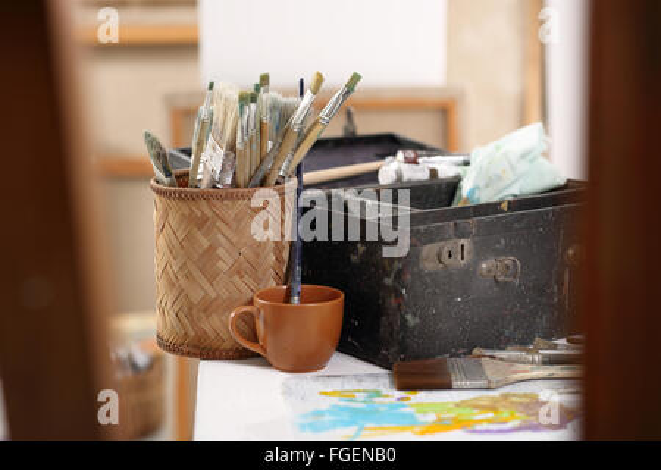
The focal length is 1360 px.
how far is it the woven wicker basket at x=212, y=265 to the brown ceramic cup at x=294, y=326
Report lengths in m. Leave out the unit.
0.11
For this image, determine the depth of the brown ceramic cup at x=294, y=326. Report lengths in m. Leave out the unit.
1.30
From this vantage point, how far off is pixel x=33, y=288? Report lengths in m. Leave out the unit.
0.80
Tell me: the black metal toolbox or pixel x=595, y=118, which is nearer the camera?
pixel x=595, y=118
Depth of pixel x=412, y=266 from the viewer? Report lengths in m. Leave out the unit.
1.31
